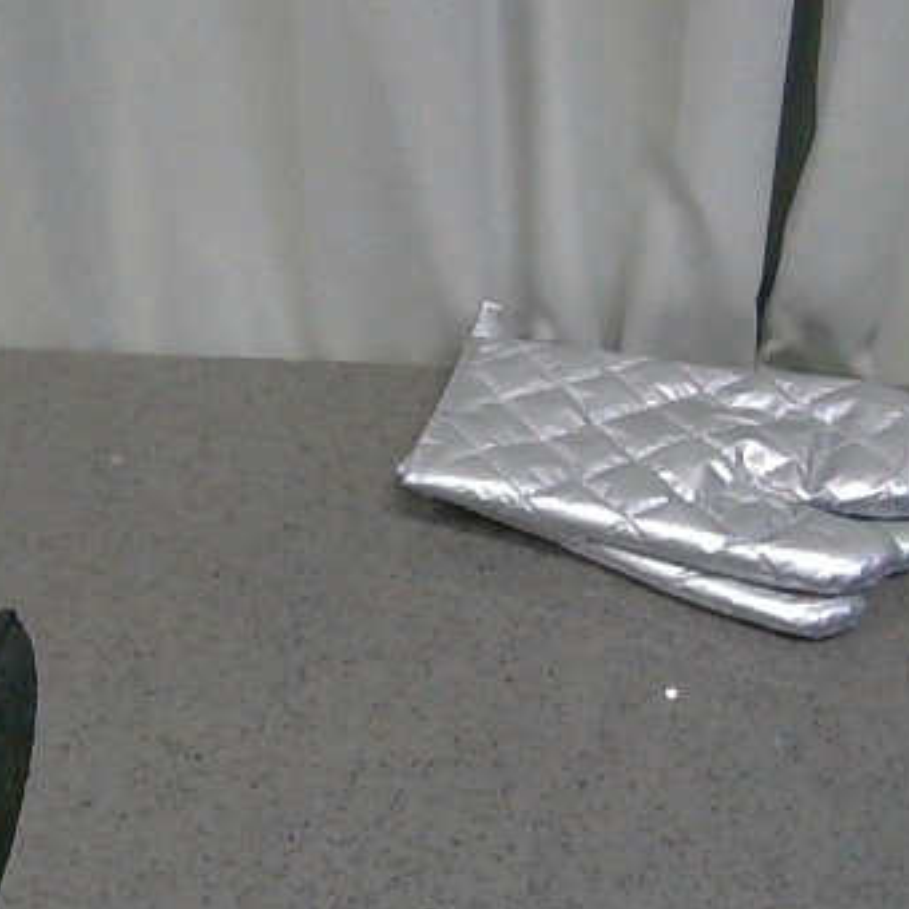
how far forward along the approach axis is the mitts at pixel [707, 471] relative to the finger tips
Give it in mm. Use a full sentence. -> In the pointing direction, the distance still to close between the jaws and the mitts at pixel [707, 471] is 355 mm.
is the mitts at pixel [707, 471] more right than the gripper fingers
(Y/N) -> Y
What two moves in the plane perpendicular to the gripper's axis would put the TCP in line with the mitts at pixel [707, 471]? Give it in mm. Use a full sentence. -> The in-plane displacement from the gripper axis to the mitts at pixel [707, 471] amounts to 152 mm to the right and 201 mm down.
